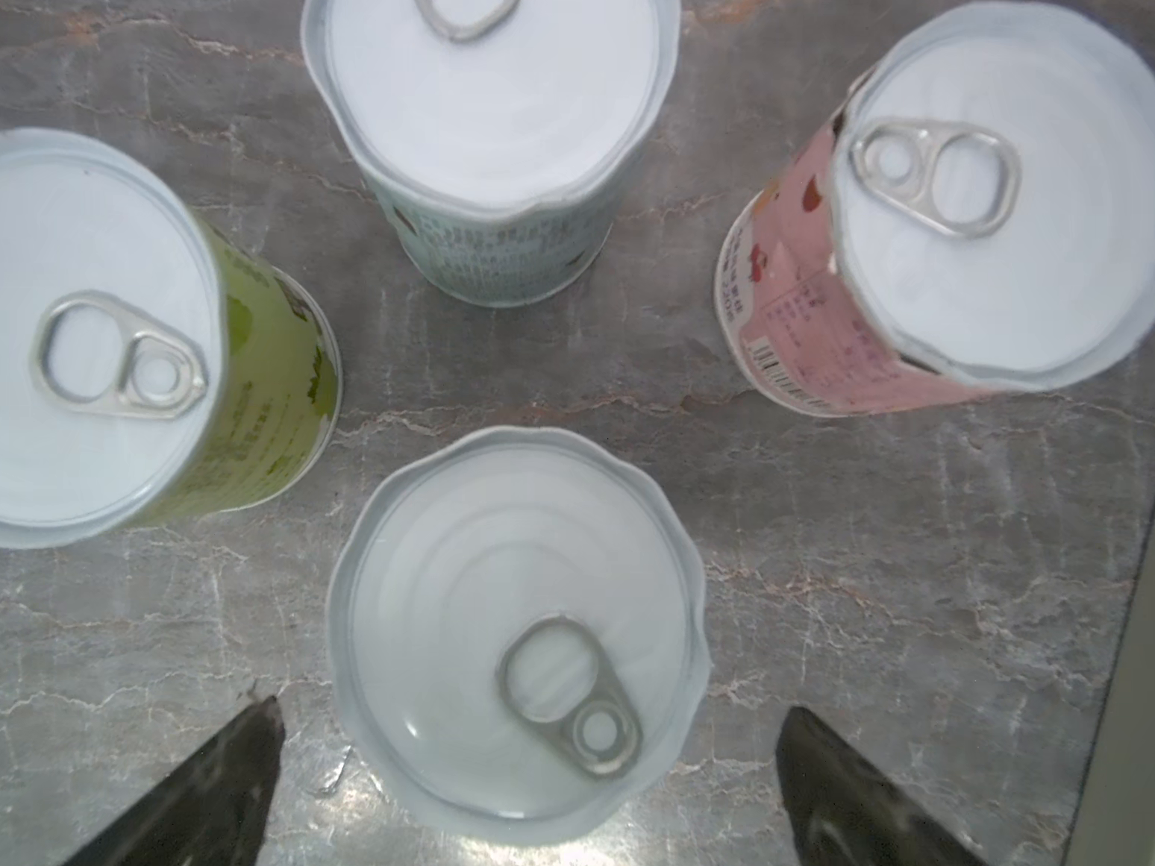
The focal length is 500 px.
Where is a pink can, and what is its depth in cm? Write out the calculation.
Location: (955, 259)
Edge pixels: (831, 120), (1110, 365)
Size in pixels = sqrt((1110 - 831)**2 + (365 - 120)**2) = 371 px
Real size ~ 7.3 cm
Depth = focal length * real size / size in pixels = 500 * 7.3 / 371 = 9.8 cm
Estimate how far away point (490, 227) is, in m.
0.105
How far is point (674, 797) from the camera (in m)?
0.158
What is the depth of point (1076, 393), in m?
0.164
